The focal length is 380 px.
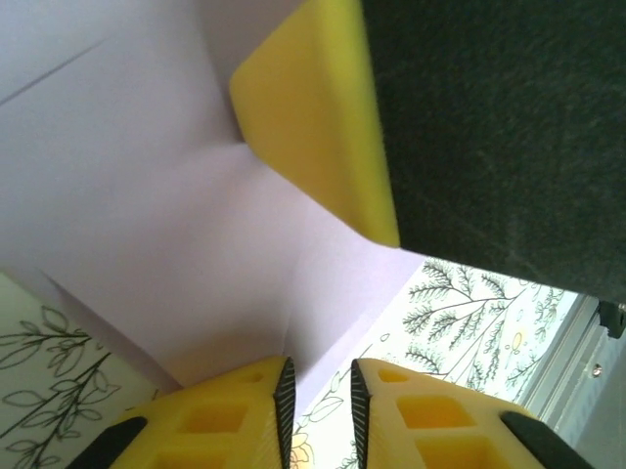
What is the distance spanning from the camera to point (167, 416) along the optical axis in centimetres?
6.5

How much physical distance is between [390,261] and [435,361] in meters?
0.052

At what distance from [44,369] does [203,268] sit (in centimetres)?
3.1

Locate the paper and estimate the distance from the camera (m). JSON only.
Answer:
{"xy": [148, 195], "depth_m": 0.069}

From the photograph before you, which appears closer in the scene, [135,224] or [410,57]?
[410,57]

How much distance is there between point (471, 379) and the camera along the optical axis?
6.38 inches

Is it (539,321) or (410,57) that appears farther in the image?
(539,321)

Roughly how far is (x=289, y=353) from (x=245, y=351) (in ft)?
0.043

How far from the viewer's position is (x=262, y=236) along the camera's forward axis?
85 millimetres

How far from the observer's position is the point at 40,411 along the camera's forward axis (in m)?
0.064

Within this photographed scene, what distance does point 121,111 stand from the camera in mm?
64

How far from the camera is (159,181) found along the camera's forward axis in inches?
2.74

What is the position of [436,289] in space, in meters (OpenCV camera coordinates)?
(0.042, 0.019, 0.132)

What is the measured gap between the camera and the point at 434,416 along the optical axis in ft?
0.235

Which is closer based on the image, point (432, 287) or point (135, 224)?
point (135, 224)

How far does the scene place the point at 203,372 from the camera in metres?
0.082

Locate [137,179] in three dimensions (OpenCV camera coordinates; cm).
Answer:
(-3.2, -1.0, 6.7)

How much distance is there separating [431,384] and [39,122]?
0.267 ft
